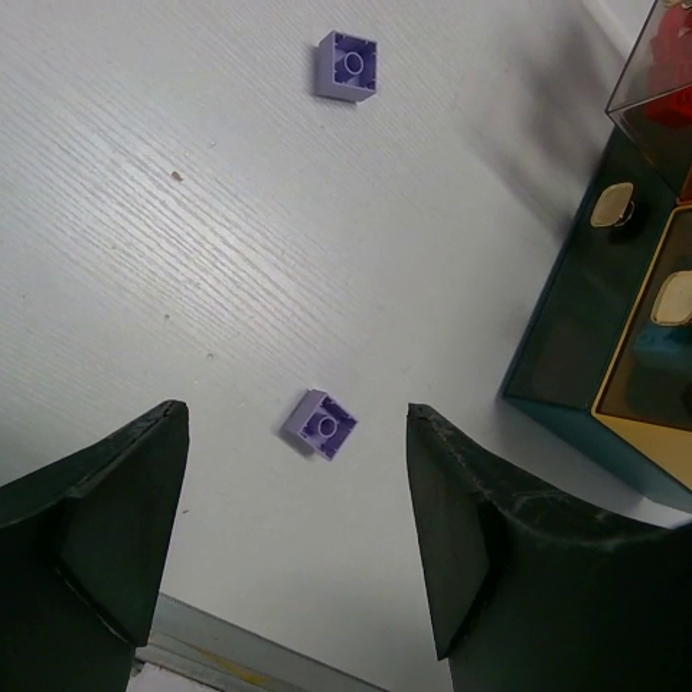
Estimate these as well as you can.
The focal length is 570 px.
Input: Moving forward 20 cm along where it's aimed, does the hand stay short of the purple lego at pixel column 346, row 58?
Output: yep
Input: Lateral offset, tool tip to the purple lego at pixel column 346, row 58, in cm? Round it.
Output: right 2 cm
